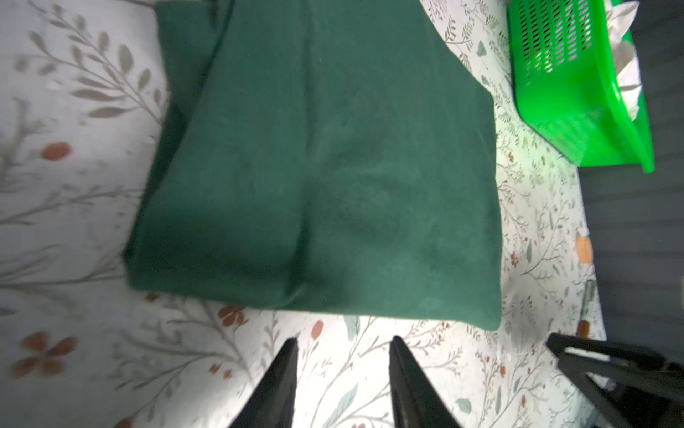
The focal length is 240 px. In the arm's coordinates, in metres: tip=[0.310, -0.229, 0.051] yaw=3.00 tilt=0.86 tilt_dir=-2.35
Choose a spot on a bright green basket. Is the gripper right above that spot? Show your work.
Bright green basket: pixel (568, 97)
Going straight down, the gripper lands at: (295, 330)
Error right in the image ~ 0.318 m
Error up in the image ~ 0.217 m
Image right, in the arm's axes = (cos(yaw), sin(yaw)) = (cos(3.00), sin(3.00)) = (-0.990, 0.141)
Image up, in the arm's axes = (-sin(yaw), cos(yaw)) = (-0.141, -0.990)
Move = error right * image right + error up * image up = 0.318 * (-0.990, 0.141) + 0.217 * (-0.141, -0.990) = (-0.345, -0.170) m
Goal = tip + move = (0.310, -0.229) + (-0.345, -0.170) = (-0.035, -0.399) m
Length of the move = sqrt((-0.345)**2 + (-0.170)**2) = 0.385 m
Lined up (within 0.02 m)? 0.385 >= 0.02, so no
